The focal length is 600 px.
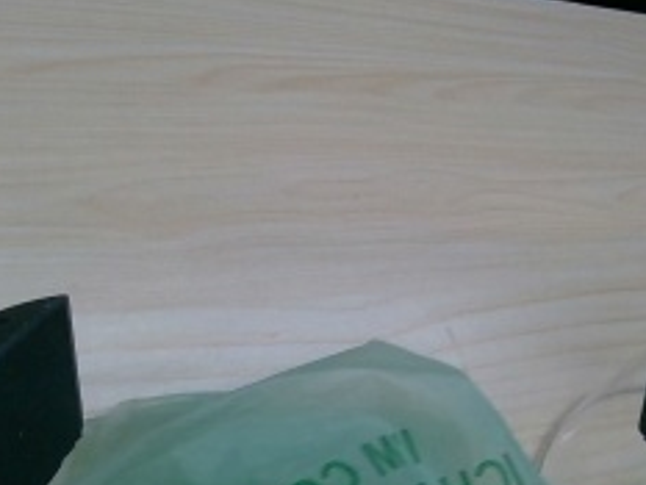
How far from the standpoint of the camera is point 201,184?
0.213 meters

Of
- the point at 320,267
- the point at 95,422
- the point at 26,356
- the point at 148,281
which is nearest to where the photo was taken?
the point at 26,356

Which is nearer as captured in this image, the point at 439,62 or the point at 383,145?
the point at 383,145

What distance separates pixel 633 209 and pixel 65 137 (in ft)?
0.809

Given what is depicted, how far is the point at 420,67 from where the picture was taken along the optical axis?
30.8 cm

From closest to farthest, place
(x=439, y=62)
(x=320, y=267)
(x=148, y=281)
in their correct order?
(x=148, y=281), (x=320, y=267), (x=439, y=62)

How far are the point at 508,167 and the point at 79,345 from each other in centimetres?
19.9

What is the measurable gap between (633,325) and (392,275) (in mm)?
99

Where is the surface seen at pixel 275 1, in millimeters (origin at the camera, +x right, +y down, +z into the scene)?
(-24, -121, 308)

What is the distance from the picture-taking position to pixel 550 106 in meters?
0.323

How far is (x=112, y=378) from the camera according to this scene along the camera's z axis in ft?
0.516

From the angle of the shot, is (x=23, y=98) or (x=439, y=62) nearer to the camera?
(x=23, y=98)

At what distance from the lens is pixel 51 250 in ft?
0.580

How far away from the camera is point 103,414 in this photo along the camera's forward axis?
0.149 meters

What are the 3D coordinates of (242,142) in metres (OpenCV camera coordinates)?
(-0.031, -0.038, 0.232)

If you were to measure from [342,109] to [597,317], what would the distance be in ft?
0.439

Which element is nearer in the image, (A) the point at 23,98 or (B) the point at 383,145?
(A) the point at 23,98

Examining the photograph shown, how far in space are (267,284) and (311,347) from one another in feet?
0.085

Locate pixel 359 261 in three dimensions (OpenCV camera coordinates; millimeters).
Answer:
(12, 7, 211)

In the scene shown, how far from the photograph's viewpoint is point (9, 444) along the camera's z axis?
70 millimetres

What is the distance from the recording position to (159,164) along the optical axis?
0.212 metres

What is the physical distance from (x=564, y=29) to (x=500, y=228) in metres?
0.213

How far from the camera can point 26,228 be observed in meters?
0.179
